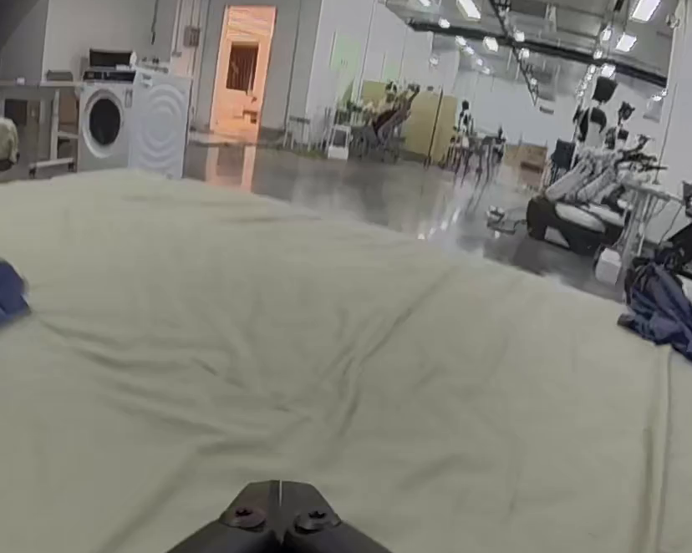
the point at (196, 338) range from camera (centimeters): 50.7
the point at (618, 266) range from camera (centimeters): 317.3
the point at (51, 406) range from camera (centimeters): 34.2
